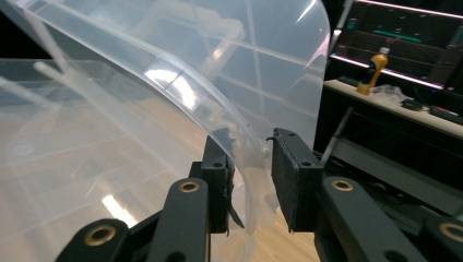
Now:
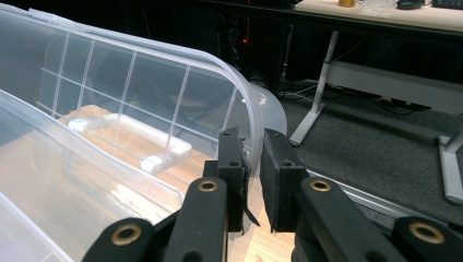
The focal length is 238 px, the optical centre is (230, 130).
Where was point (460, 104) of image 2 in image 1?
[447, 203]
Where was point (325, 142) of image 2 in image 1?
hidden
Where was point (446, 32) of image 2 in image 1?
[437, 130]
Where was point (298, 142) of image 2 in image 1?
hidden
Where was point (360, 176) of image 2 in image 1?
hidden
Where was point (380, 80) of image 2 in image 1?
[379, 164]
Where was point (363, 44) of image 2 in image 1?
[368, 131]
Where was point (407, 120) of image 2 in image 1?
[398, 210]
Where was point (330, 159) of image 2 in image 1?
hidden
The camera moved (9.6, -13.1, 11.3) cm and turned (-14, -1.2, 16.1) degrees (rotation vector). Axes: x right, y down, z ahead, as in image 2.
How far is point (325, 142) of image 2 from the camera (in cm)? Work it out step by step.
Same point in image 1: hidden, so can't triangulate
Estimated depth ≈ 141.9 cm
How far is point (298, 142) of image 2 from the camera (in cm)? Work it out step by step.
Same point in image 1: hidden, so can't triangulate
Estimated depth ≈ 137.1 cm
